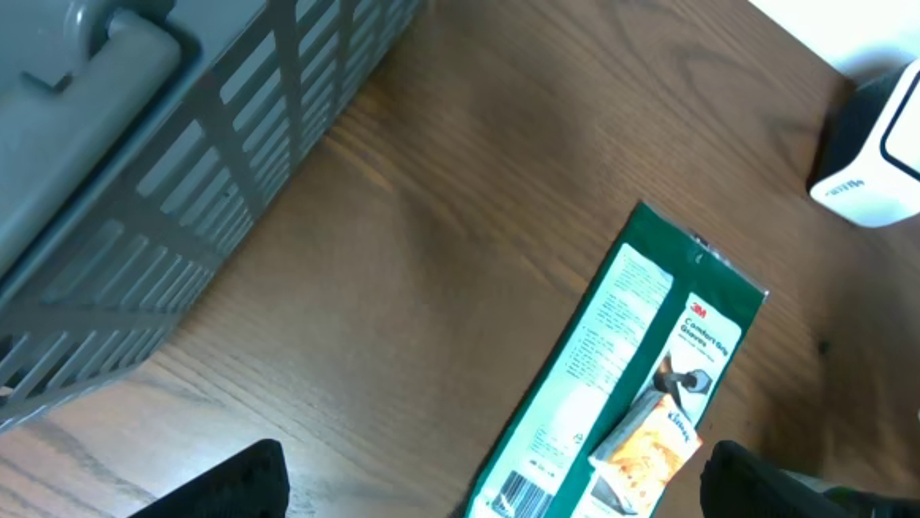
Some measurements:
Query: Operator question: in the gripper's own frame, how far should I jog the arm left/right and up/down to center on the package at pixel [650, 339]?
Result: 11.9 cm right, 14.3 cm down
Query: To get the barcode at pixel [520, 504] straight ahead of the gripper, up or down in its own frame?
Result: down
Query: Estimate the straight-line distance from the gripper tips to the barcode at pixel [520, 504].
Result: ~29.1 cm
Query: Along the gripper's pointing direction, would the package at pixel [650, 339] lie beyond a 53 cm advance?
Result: no
